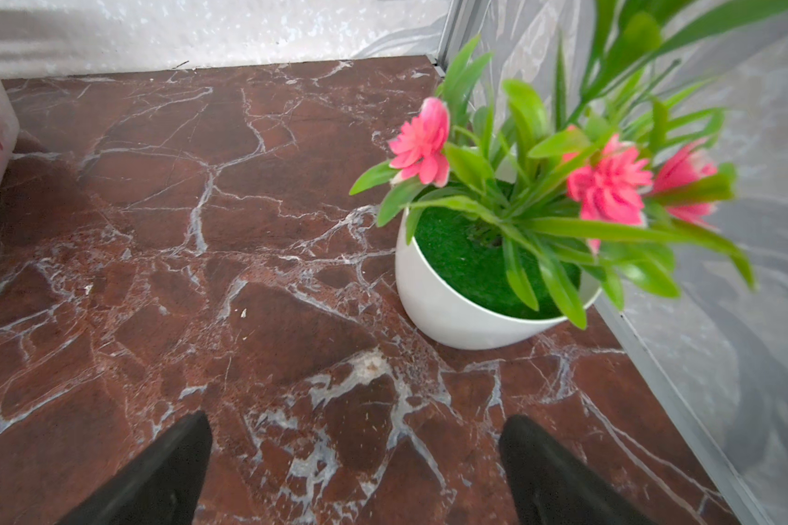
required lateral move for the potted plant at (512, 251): right
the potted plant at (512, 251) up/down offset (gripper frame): up by 1.3 in
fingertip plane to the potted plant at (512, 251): 1.9 in
